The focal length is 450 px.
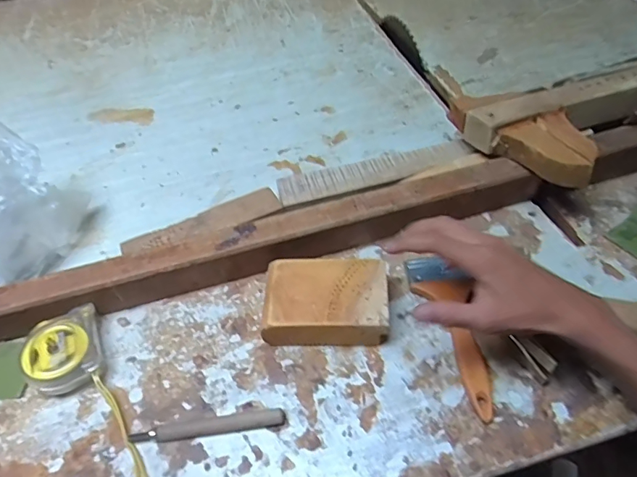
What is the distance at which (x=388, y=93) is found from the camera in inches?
27.10

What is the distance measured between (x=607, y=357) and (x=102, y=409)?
40.2cm

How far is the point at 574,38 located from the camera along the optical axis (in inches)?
31.46

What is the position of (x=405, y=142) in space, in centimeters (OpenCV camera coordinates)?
(11.5, -12.8, 60.1)

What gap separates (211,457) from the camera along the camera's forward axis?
36.5cm

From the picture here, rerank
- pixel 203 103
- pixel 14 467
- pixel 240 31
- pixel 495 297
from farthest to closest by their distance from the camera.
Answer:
pixel 240 31 → pixel 203 103 → pixel 14 467 → pixel 495 297

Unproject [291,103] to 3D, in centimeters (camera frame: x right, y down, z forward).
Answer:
(-4.2, -21.0, 68.6)

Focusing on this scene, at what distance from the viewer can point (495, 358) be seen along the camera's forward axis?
0.400 meters

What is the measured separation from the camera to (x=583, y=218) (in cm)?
49.6

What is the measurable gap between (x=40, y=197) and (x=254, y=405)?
32.0cm

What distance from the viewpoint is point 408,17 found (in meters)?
0.912

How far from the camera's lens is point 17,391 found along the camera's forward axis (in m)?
0.408

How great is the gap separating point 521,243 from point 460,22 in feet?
1.685

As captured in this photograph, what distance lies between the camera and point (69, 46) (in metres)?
0.871

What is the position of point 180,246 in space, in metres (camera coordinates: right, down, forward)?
(-0.139, 0.008, 0.448)

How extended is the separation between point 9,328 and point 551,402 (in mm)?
490

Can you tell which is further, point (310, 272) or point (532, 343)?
point (310, 272)

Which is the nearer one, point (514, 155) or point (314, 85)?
point (514, 155)

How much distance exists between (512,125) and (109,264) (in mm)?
445

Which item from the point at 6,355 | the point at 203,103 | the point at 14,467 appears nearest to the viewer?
the point at 14,467

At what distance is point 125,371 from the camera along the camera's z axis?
0.416 metres

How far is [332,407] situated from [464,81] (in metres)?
0.545

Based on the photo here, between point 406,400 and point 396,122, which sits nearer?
point 406,400
